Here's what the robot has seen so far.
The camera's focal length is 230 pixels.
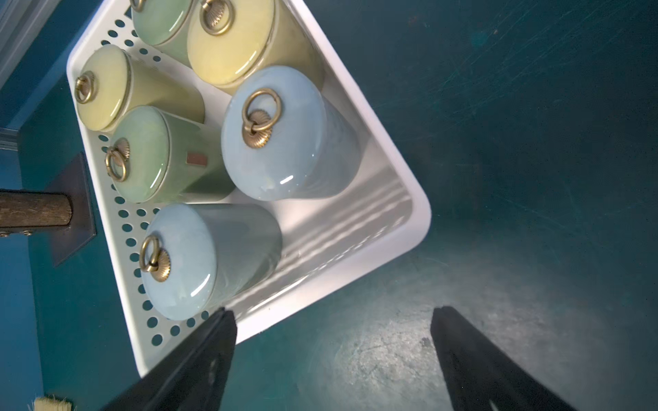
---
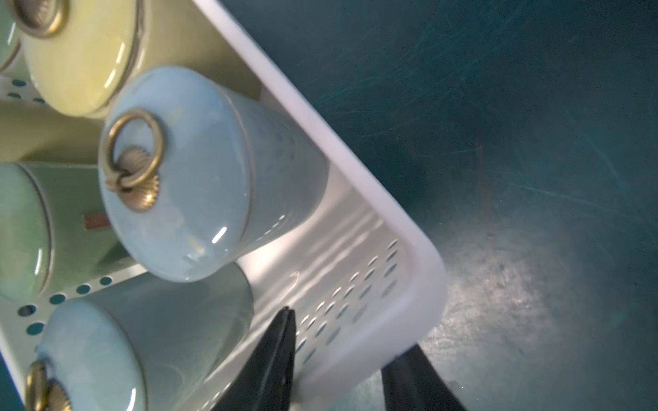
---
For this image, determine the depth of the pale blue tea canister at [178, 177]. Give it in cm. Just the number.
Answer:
8.1
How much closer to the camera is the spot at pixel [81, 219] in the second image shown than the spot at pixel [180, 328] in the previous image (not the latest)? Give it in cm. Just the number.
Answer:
7.4
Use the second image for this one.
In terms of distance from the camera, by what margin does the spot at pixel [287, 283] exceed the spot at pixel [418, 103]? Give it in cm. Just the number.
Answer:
3.4
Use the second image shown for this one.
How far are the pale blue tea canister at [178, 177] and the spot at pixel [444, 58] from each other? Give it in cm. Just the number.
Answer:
14.8
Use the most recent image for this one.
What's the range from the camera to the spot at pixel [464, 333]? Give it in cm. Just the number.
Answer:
13.9
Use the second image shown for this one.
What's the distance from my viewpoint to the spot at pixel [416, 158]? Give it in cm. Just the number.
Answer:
14.2
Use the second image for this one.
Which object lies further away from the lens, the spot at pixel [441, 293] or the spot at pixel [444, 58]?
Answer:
spot at pixel [444, 58]
